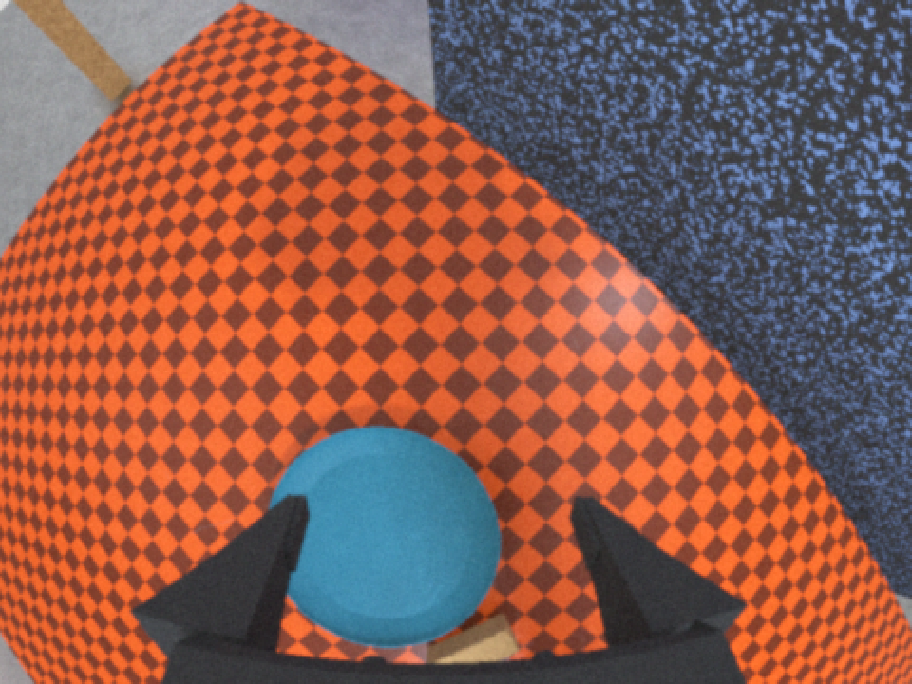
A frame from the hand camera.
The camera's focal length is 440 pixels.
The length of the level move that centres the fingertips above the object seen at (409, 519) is 0.057 metres.
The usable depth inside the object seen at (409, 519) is 0.010 metres.
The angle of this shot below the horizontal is 80°.
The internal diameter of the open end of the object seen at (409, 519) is 0.135 metres.
